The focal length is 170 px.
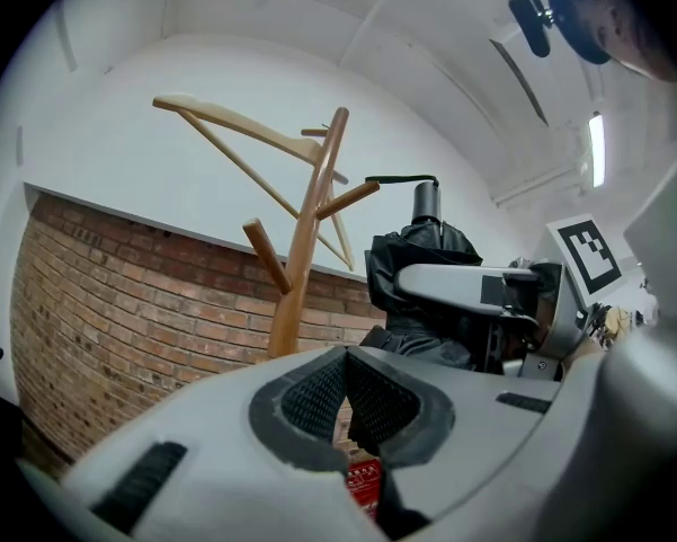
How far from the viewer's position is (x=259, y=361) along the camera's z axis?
1.736ft

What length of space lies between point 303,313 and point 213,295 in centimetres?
32.5

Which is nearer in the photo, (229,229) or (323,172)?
(323,172)

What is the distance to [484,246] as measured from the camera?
1.16m

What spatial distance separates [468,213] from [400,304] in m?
1.48

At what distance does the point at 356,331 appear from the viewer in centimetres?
70.0

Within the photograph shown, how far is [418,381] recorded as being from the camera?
0.211 ft

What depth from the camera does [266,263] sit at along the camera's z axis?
6.40 inches

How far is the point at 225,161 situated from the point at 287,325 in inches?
24.84

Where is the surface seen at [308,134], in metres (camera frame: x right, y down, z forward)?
(-0.071, -0.307, 0.318)

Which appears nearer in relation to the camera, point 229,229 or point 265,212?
point 229,229

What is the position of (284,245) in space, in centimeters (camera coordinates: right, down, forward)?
(-17.0, -8.1, 51.9)

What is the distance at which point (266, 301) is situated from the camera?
22.70 inches

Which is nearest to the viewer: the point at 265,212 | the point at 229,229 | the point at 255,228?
the point at 255,228

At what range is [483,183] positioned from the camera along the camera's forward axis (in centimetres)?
152.2

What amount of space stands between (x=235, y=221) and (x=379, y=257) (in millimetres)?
496

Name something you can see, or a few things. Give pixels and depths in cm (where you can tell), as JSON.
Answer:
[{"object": "strap", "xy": [400, 179]}, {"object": "pole", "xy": [304, 236], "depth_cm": 21.4}]

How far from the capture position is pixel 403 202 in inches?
31.75
